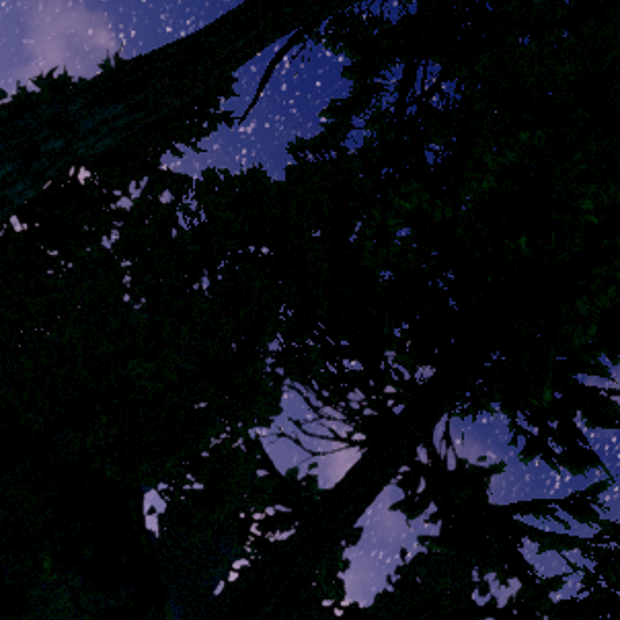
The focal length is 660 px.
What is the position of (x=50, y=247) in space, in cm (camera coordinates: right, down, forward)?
(-666, -175, 1843)

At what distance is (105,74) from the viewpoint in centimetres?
1291

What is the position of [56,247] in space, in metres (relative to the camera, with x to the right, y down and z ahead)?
(-6.57, -1.76, 18.59)

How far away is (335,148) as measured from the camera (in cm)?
2428

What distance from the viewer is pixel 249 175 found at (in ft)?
73.1

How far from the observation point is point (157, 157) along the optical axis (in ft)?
65.5

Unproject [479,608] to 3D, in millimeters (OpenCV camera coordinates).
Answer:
(5667, 9703, 22004)

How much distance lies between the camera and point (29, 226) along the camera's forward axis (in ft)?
60.8

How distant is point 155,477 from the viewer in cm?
1653

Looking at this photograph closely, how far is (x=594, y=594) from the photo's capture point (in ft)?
80.9

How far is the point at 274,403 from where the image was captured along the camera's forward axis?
69.4 feet

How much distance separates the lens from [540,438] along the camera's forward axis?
103ft
